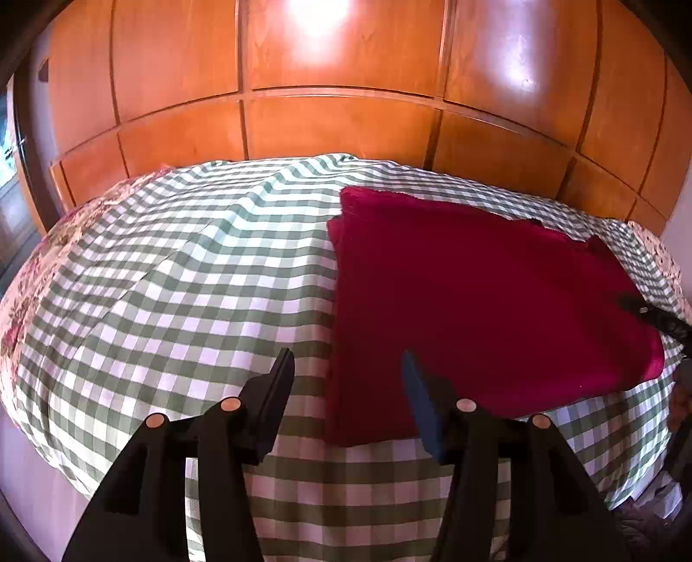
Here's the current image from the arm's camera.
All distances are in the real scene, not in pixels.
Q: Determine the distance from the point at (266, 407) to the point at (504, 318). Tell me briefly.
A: Just about 20.9 centimetres.
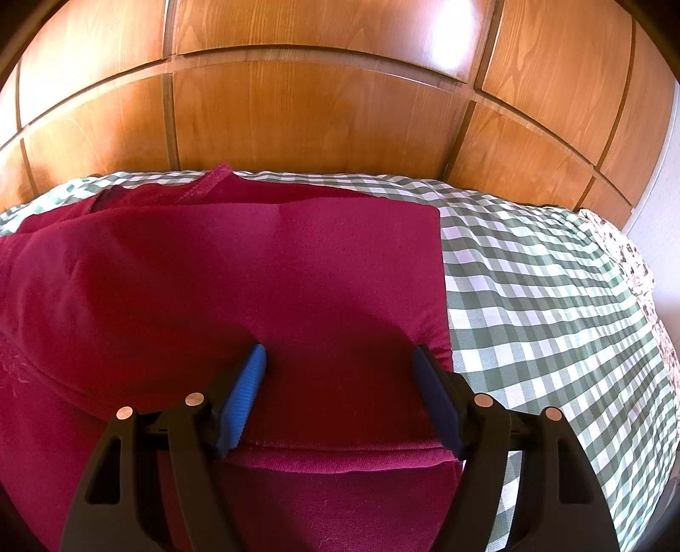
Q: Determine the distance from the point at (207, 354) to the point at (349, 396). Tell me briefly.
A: Just about 6.6 centimetres.
